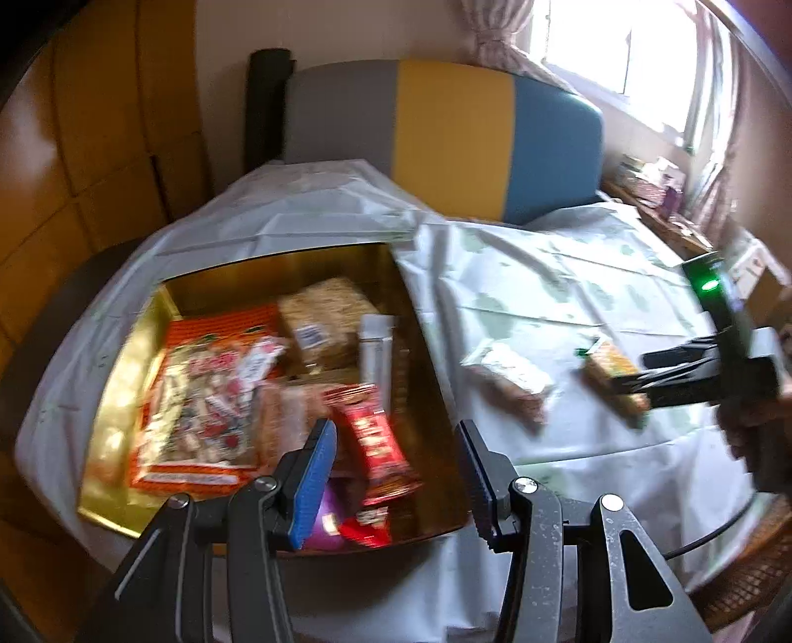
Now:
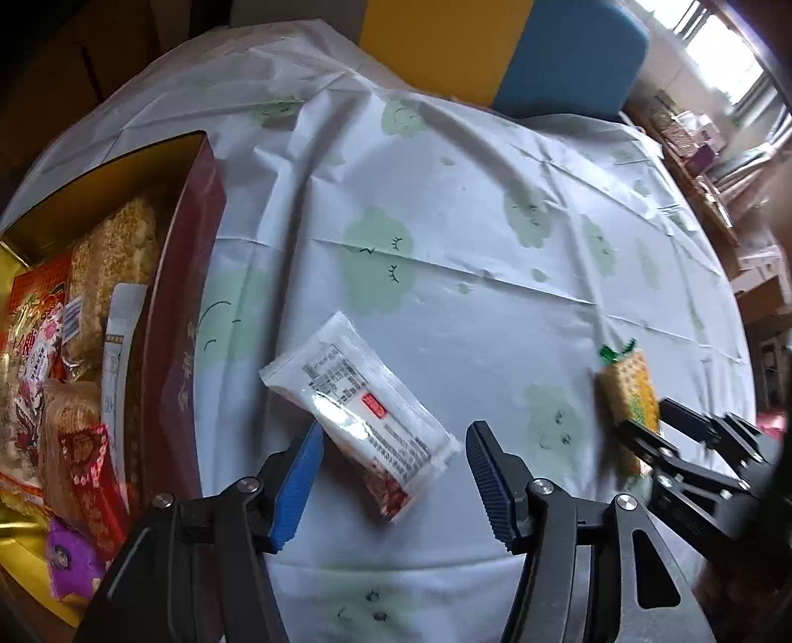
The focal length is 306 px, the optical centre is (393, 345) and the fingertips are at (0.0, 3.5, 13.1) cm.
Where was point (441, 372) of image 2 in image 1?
[540, 363]
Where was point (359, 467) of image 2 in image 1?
[520, 398]
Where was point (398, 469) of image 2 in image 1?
[539, 401]
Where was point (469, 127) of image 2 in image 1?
[510, 242]
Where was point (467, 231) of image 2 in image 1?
[527, 298]
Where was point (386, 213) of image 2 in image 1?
[487, 294]
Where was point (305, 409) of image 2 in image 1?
[489, 375]
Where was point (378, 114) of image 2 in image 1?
[459, 239]
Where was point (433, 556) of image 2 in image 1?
[568, 450]
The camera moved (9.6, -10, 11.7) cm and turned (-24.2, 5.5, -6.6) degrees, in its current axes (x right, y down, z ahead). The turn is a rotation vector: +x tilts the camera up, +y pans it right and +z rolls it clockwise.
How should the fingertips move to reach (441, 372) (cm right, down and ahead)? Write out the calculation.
Same point in image 1: (540, 363)
Lens distortion: small
With the camera's turn undone = (540, 363) rotated by (24.2, -5.5, 6.6) degrees = (516, 247)
Disparity in y = 247 - 372 = -125 px
Pixels from centre = 247 - 345 = -98 px
Depth = (focal length * move down - pixels from centre * move ahead) / disparity = (306 * (-10) - (-98) * 11.7) / (-125) = (-3060 - (-1146.6)) / (-125) = -1913.4 / (-125) = 15.3 cm
Right of the camera = (x - centre x) * depth / focal length = (441 - 393) * 15.3 / 306 = 2.4 cm
Down from the camera = (y - centre y) * depth / focal length = (372 - 345) * 15.3 / 306 = 1.4 cm
Offset = (right, down, depth) - fingertips = (2.4, 1.4, 15.3) - (0.0, 3.5, 13.1) = (2.4, -2.1, 2.2) cm
Between the fingers? no
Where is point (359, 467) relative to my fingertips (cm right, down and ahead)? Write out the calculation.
Same point in image 1: (520, 398)
Lens distortion: small
With the camera's turn undone = (520, 398) rotated by (24.2, -5.5, 6.6) degrees = (488, 280)
Disparity in y = 280 - 467 = -187 px
Pixels from centre = 280 - 345 = -65 px
Depth = (focal length * move down - pixels from centre * move ahead) / disparity = (306 * (-10) - (-65) * 11.7) / (-187) = (-3060 - (-760.5)) / (-187) = -2299.5 / (-187) = 12.3 cm
Right of the camera: about -1.5 cm
Down from the camera: about 5.2 cm
Offset = (right, down, depth) - fingertips = (-1.5, 5.2, 12.3) - (0.0, 3.5, 13.1) = (-1.5, 1.7, -0.8) cm
Between the fingers? maybe
